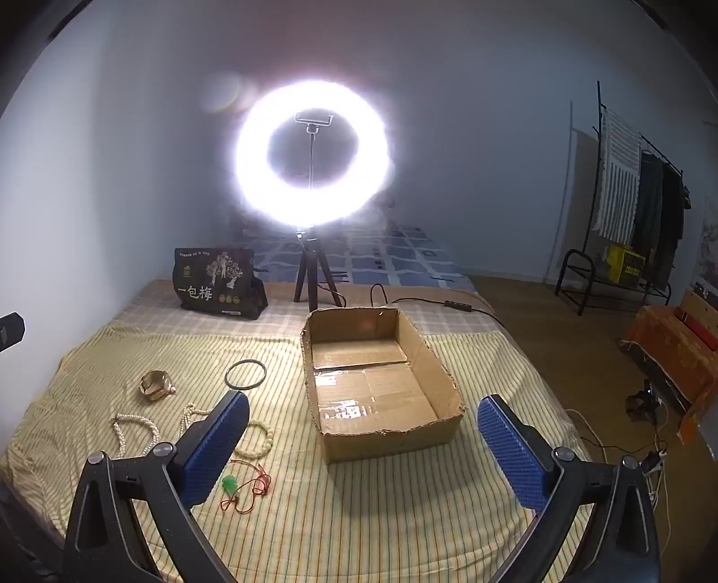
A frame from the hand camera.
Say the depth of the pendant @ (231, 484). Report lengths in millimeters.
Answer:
It's about 239 millimeters away.
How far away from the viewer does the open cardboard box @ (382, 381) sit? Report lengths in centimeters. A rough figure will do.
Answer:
The depth is 41 centimeters.
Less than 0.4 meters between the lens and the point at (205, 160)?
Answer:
Nope
